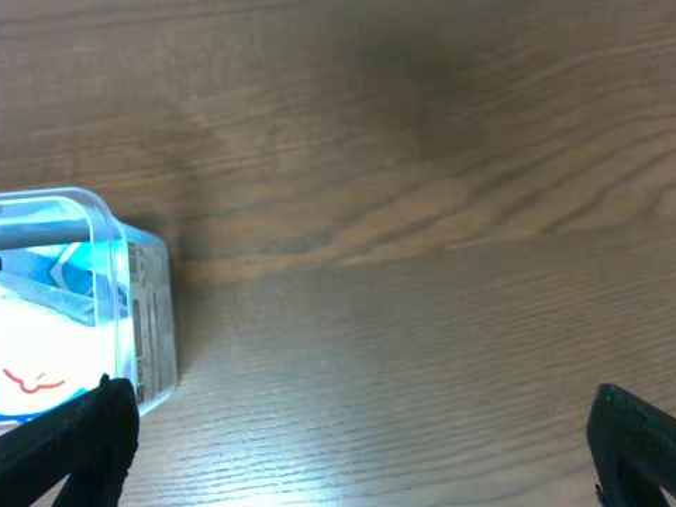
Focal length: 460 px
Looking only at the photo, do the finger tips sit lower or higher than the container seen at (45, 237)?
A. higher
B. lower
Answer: B
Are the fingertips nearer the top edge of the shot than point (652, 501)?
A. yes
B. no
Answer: A
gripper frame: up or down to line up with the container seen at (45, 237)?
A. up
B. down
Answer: B
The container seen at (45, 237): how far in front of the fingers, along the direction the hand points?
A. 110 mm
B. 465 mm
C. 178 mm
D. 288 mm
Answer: C
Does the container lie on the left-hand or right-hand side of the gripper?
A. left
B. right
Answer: A
